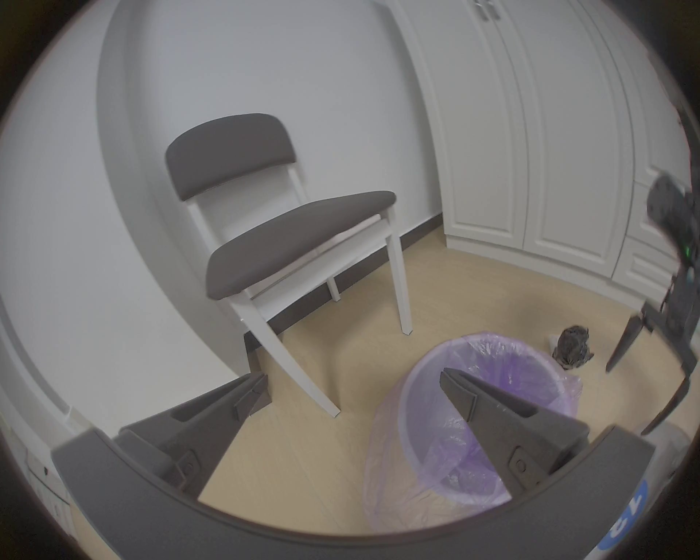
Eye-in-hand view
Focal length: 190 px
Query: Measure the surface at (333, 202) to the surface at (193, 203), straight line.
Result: My estimate is 39.3 centimetres.
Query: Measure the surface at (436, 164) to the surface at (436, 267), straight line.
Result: My estimate is 73.0 centimetres.
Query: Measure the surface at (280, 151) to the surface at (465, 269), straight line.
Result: My estimate is 86.3 centimetres.
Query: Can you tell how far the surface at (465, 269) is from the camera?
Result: 76.7 centimetres or so.
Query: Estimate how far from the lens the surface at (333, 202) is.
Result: The camera is 43.4 centimetres from the surface at (333, 202).
